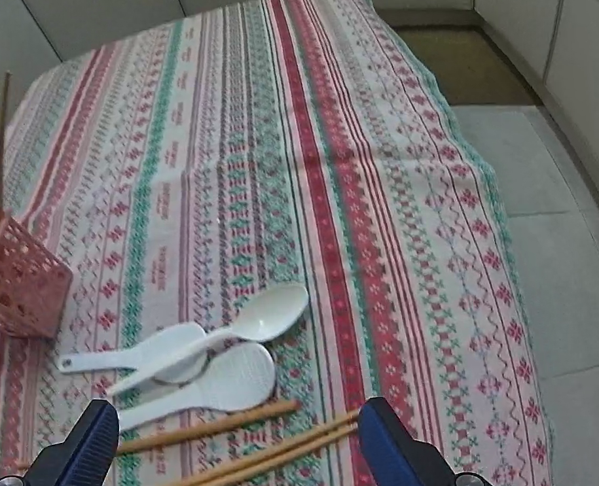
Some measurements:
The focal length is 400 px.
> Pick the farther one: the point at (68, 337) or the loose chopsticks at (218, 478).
The farther one is the point at (68, 337).
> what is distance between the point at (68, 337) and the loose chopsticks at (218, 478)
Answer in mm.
My estimate is 180 mm.
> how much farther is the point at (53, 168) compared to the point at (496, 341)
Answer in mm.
The point at (53, 168) is 175 mm farther back.
